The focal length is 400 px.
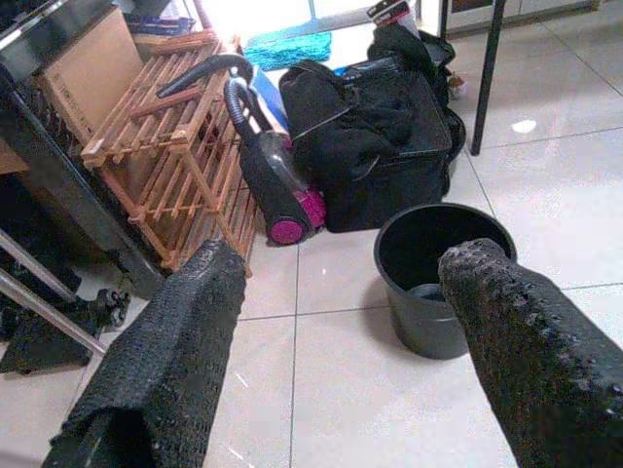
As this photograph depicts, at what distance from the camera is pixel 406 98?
1.02 metres

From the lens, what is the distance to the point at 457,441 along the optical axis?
2.296 ft

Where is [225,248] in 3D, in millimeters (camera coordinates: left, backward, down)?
(22, -103, 5)

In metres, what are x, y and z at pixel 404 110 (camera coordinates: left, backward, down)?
(-0.229, -0.947, -0.286)

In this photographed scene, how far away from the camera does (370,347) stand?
2.798 ft

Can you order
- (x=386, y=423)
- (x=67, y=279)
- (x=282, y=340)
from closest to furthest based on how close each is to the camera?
1. (x=386, y=423)
2. (x=282, y=340)
3. (x=67, y=279)

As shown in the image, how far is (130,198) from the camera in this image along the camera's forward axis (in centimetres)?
91.5

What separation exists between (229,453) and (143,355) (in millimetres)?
840

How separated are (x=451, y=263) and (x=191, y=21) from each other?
56.90 inches

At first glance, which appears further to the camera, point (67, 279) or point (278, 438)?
point (67, 279)

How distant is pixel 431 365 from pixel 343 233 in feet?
1.36

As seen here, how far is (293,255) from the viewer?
1061mm

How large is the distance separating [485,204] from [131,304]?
3.287 feet

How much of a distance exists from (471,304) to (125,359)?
0.232ft

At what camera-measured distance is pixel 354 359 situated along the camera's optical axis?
0.84m

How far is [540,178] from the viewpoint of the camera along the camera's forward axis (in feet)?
3.39

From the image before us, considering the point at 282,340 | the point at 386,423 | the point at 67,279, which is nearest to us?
the point at 386,423

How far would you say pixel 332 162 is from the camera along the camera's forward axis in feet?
2.95

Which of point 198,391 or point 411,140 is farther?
point 411,140

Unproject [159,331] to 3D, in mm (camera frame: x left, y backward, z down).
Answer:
(25, -65, 17)

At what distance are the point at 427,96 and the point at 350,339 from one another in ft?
2.18

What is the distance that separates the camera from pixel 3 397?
0.97 meters

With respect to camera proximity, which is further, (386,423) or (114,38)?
(114,38)
